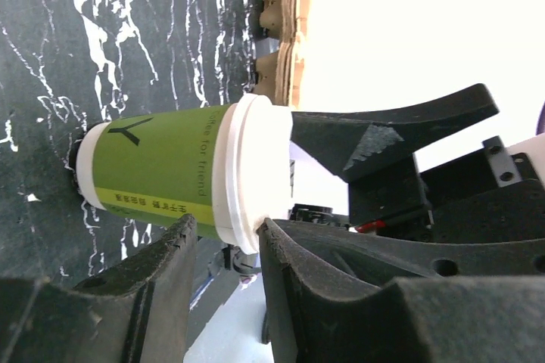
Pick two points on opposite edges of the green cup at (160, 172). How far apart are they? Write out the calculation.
Physical size ≈ 12.7 cm
Endpoints: (77, 172), (288, 174)
Size in the image = sqrt((288 - 77)^2 + (174 - 172)^2) = 211 px
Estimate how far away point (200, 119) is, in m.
0.17
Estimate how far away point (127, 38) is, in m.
0.23
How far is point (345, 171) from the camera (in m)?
0.23
